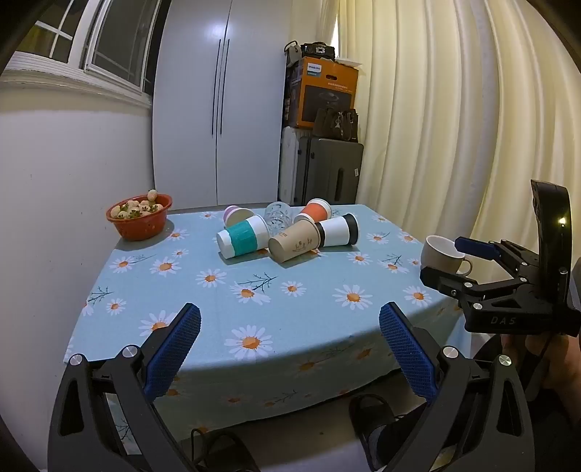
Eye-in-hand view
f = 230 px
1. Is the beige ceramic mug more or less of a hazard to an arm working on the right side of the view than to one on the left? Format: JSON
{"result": "more"}
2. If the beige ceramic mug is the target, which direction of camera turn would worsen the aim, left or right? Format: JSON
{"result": "left"}
